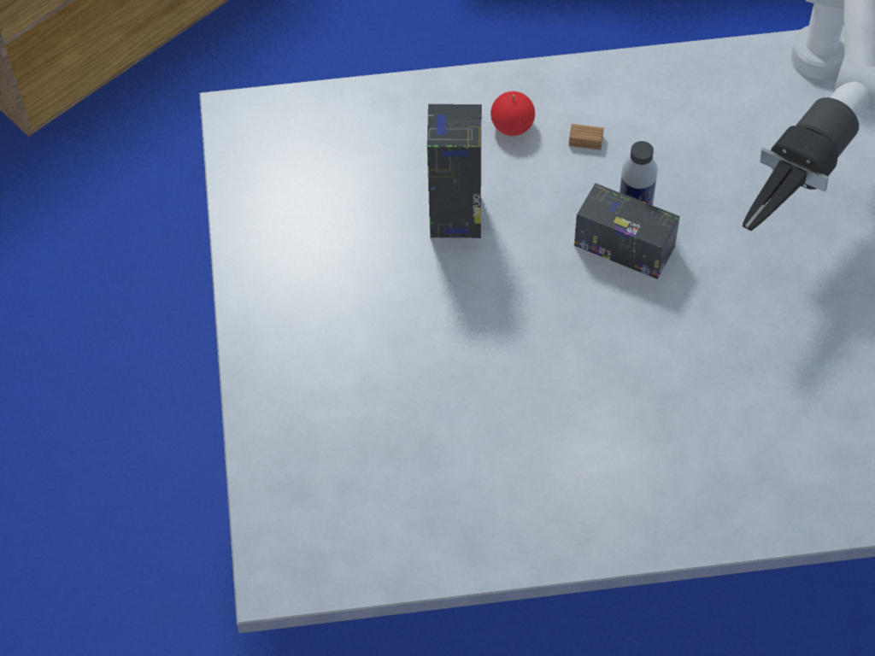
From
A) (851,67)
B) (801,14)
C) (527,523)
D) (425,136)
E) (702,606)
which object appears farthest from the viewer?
(801,14)

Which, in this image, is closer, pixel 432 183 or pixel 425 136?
pixel 432 183

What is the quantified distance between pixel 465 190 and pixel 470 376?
0.24 m

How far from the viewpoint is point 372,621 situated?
9.690 ft

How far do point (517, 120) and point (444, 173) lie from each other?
0.22 metres

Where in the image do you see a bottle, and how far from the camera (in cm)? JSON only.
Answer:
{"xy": [639, 172], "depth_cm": 243.1}

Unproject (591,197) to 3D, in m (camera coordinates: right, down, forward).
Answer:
(0.204, -0.172, 2.450)

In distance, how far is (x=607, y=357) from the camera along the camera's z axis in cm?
240.1

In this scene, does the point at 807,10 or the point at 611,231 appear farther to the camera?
the point at 807,10

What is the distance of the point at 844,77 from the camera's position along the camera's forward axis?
7.942 ft

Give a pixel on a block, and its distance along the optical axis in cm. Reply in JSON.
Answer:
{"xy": [586, 137], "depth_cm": 257.1}

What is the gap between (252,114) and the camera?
2627 mm

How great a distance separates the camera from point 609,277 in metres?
2.47

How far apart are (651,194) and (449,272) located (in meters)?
0.29

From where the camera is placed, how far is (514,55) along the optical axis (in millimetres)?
3586

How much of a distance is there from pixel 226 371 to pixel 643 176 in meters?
0.60

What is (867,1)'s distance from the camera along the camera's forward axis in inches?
95.71

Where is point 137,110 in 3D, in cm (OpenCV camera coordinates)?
(-57.2, -41.4, 352.6)

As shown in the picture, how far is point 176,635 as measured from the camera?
9.666 feet
